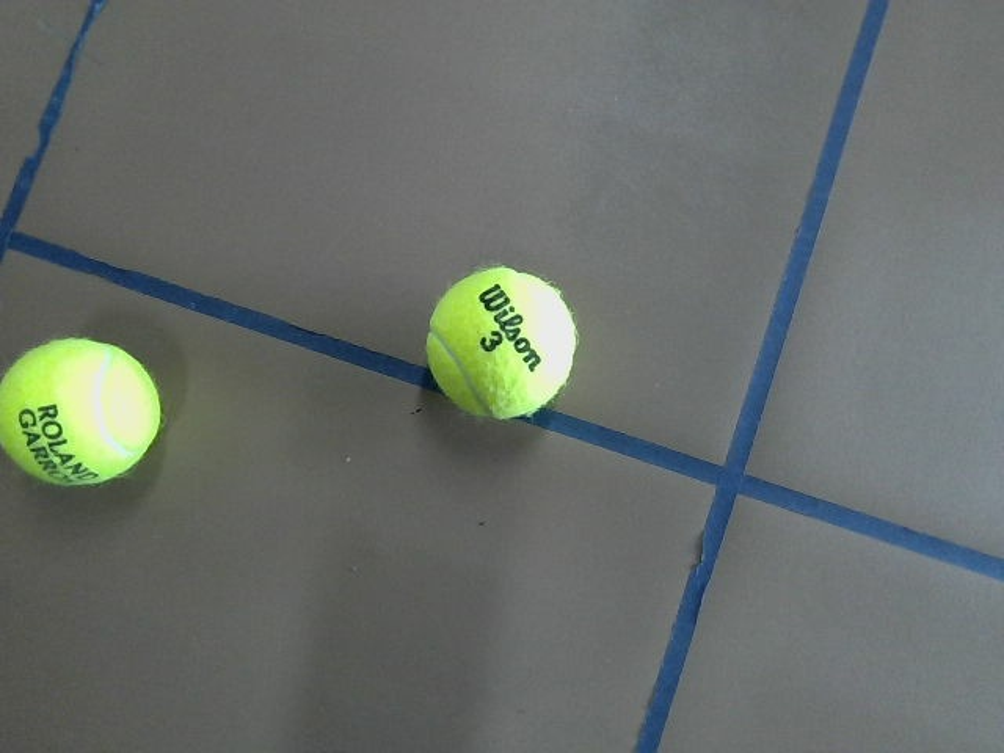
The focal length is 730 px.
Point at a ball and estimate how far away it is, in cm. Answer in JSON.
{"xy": [79, 400], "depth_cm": 31.6}
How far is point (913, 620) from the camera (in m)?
0.348
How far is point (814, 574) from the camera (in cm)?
35.3
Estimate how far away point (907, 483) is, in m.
0.355
